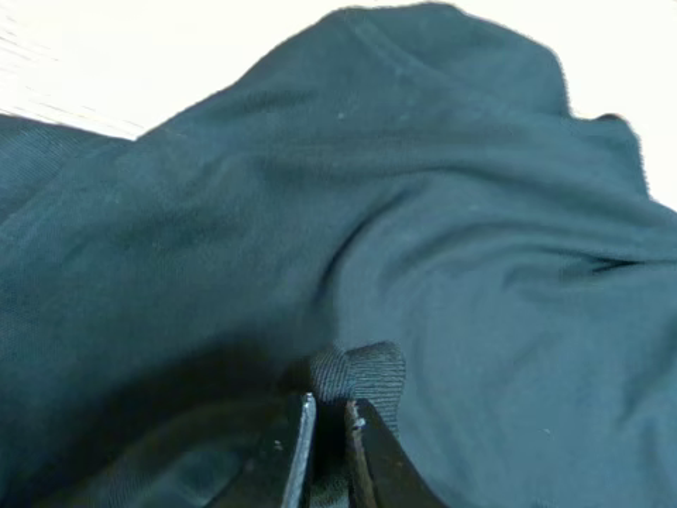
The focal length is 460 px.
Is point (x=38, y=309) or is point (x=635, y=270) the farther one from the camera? Point (x=635, y=270)
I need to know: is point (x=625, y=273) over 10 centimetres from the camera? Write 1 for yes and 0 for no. 1
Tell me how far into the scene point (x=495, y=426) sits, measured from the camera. Around 24.0 centimetres
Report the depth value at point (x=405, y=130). Around 24.7 centimetres
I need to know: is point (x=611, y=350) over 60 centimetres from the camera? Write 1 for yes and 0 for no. 0
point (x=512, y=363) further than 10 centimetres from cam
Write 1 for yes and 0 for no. 1
